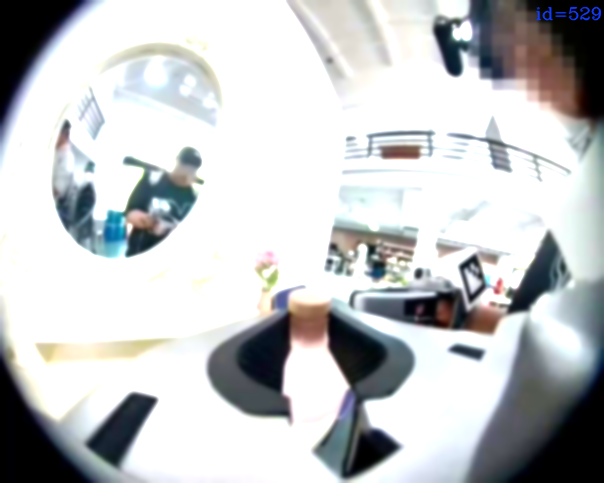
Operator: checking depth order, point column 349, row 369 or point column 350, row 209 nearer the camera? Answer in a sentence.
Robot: Point column 349, row 369 is the nearer one.
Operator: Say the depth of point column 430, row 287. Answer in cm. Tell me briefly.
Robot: About 15.4 cm from the camera.
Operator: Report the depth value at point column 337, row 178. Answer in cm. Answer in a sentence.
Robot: The depth is 100.5 cm.
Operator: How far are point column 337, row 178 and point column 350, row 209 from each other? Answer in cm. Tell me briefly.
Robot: Somewhere around 411.1 cm.
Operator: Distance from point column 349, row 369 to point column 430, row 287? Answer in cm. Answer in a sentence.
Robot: My estimate is 16.8 cm.
